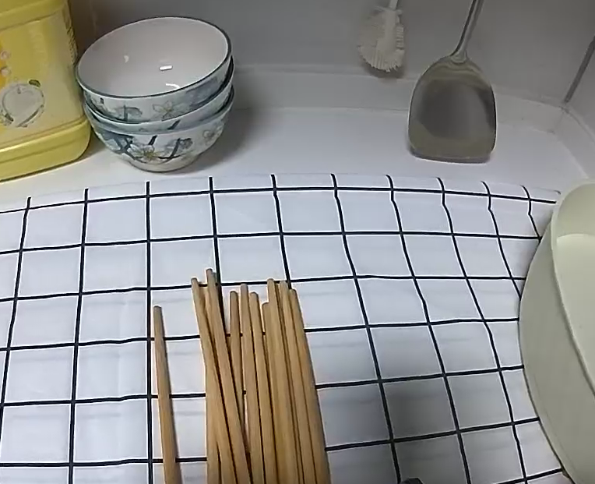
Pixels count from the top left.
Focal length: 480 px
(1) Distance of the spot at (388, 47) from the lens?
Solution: about 16.8 inches
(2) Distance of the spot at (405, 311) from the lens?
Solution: about 12.7 inches
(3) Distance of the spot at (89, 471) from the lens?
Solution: about 8.6 inches
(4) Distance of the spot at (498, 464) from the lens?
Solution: about 10.3 inches
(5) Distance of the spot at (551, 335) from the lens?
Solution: about 10.4 inches
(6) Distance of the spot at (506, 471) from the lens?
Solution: about 10.2 inches
